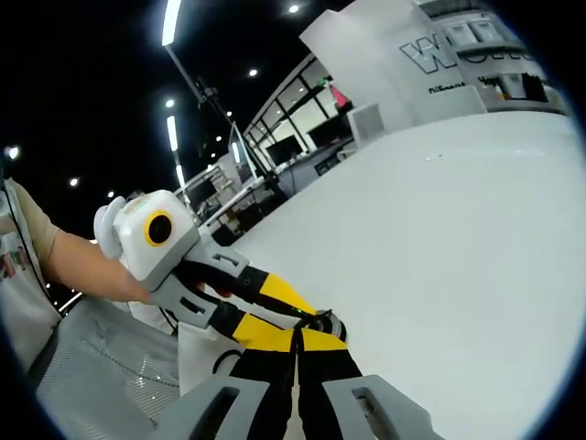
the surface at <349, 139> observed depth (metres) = 1.978
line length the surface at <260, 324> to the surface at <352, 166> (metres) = 0.612
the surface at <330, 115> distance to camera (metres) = 2.809
